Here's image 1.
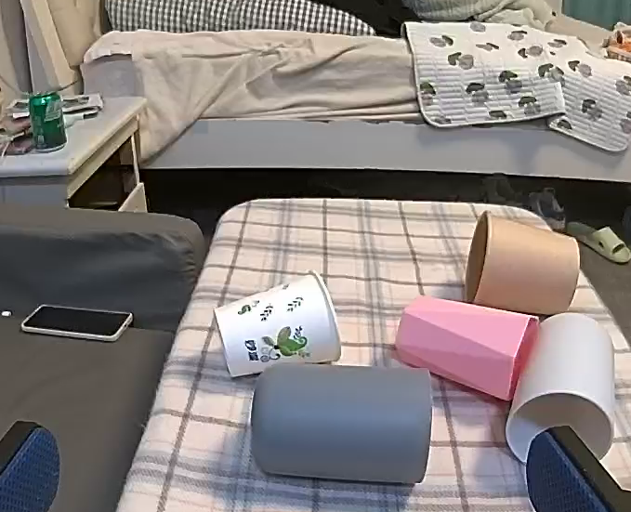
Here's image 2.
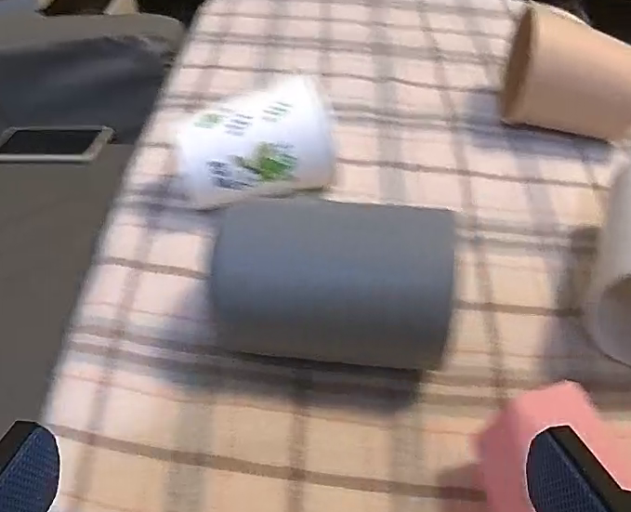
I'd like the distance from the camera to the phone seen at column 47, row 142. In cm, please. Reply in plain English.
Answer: I'd estimate 69cm.
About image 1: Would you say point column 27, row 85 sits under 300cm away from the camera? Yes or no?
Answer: yes
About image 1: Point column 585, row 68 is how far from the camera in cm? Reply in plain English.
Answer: Estimated at 141cm.
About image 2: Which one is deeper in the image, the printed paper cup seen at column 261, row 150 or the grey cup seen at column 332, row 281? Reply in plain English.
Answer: I'd go with the printed paper cup.
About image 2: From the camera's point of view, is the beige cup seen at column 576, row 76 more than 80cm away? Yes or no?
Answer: no
